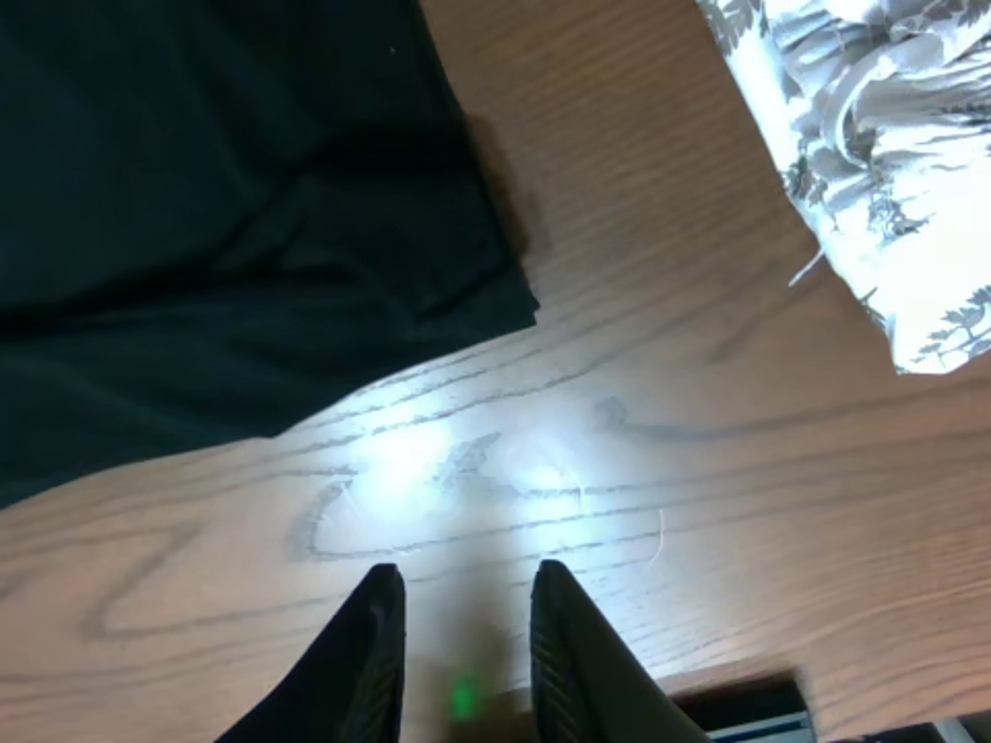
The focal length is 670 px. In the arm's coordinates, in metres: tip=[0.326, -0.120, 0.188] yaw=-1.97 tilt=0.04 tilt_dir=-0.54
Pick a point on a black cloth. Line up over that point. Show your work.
Black cloth: at (160, 234)
Where the gripper would land: (469, 270)
Error right in the picture ~ -0.127 m
Error up in the picture ~ 0.014 m
Picture right, in the arm's axes = (cos(yaw), sin(yaw)) = (cos(-1.97), sin(-1.97)) = (-0.389, -0.921)
Picture up, in the arm's axes = (-sin(yaw), cos(yaw)) = (0.921, -0.389)
Move = error right * picture right + error up * picture up = -0.127 * (-0.389, -0.921) + 0.014 * (0.921, -0.389) = (0.062, 0.112) m
Target = tip + move = (0.326, -0.120) + (0.062, 0.112) = (0.388, -0.008) m
Length of the move = sqrt(0.062**2 + 0.112**2) = 0.128 m
Lined up before moving (within 0.02 m)? 0.128 >= 0.02, so no
